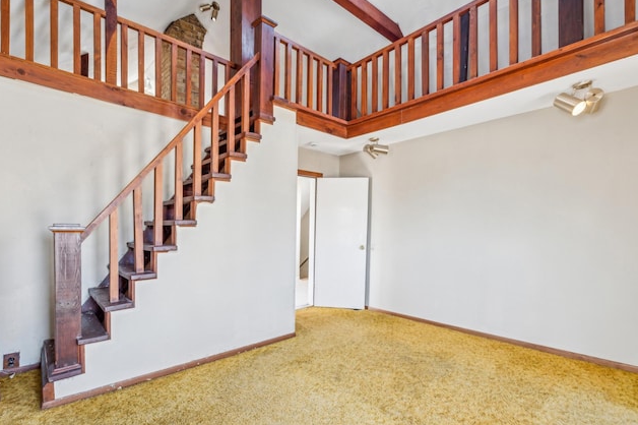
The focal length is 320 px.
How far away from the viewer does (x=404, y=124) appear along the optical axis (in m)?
3.45

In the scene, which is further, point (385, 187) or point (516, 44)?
point (385, 187)

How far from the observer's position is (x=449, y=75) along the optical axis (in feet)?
12.8

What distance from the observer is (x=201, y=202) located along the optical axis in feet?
8.77

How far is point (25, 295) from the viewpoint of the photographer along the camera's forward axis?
8.19 ft

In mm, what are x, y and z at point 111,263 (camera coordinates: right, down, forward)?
(-1454, 359, 2224)

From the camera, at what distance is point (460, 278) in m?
3.60

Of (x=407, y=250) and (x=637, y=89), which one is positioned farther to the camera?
(x=407, y=250)

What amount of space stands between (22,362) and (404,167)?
4217mm

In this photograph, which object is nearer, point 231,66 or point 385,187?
point 231,66

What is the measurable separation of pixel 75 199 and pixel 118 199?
83 cm

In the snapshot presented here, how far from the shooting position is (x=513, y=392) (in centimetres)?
228

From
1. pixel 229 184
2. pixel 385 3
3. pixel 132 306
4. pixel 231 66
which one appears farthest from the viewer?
pixel 385 3

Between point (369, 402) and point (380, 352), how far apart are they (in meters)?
0.85

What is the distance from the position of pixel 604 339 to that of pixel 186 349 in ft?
11.7

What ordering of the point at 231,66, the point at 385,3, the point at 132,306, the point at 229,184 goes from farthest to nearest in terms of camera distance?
1. the point at 385,3
2. the point at 231,66
3. the point at 229,184
4. the point at 132,306

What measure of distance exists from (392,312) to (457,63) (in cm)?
301

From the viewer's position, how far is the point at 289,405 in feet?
6.87

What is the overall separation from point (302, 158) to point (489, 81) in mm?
2496

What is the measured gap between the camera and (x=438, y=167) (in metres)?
3.83

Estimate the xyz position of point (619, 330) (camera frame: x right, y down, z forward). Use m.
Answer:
(2.55, 1.01, 2.67)

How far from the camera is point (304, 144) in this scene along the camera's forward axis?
431cm

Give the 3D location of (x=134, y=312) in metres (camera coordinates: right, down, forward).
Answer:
(-1.35, 0.73, 2.32)
